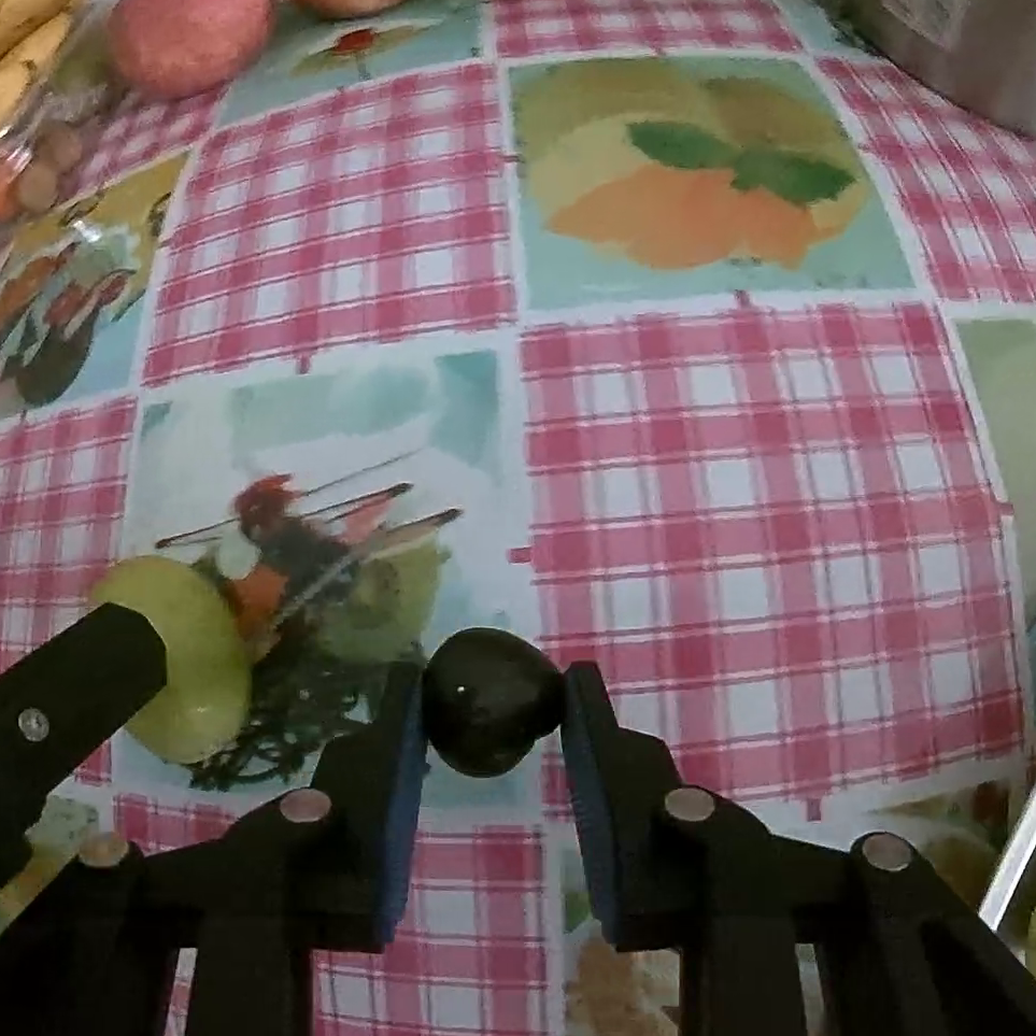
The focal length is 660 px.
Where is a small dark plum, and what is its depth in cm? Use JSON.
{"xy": [492, 715], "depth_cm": 10.9}
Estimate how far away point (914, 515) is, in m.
0.135
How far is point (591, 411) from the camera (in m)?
0.158
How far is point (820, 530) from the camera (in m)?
0.139
